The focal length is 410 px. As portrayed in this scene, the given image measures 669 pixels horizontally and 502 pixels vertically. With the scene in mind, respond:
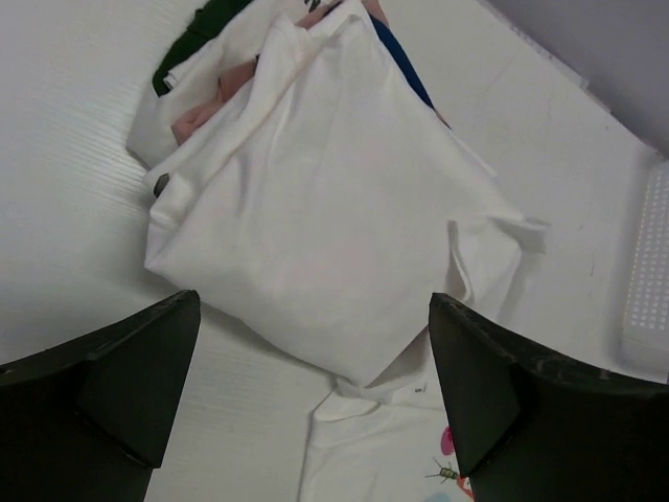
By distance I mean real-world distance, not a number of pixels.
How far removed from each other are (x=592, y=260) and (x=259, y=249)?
1.801ft

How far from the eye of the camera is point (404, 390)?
1.419 ft

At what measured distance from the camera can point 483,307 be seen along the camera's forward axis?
399mm

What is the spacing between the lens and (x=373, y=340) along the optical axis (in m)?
0.342

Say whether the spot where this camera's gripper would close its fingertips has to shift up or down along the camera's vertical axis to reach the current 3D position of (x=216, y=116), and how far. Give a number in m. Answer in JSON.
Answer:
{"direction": "up", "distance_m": 0.101}

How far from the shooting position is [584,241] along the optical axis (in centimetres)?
58.4

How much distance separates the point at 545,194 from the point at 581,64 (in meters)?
0.188

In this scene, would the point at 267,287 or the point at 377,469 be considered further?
the point at 377,469

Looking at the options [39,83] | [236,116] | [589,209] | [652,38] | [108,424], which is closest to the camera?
[108,424]

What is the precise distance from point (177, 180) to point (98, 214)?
10.1 cm

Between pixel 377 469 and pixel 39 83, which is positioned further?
pixel 377 469

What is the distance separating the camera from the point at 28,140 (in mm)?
292

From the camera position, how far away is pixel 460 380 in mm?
113

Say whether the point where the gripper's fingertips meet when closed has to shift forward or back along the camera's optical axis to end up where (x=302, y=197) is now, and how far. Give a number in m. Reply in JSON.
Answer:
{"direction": "forward", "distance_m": 0.110}

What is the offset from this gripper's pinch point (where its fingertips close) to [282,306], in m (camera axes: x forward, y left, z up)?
(0.123, 0.024, -0.018)

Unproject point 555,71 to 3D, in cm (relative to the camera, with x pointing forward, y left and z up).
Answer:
(54.2, -30.6, 24.5)

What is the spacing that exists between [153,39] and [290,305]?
24.1cm

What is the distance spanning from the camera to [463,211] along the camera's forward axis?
33.7 cm

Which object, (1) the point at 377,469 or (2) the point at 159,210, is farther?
(1) the point at 377,469

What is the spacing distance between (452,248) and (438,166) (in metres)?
0.067

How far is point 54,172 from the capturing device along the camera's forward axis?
30.0cm

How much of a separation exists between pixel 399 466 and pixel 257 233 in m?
0.342

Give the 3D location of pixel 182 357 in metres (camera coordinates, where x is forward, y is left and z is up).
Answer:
(0.134, 0.047, -0.033)

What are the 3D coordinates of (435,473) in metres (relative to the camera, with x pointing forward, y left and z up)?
(0.473, -0.127, -0.254)

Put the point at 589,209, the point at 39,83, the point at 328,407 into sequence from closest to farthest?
the point at 39,83
the point at 328,407
the point at 589,209

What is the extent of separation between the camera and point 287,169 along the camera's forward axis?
25.3 cm

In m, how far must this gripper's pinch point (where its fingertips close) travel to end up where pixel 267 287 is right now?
0.117
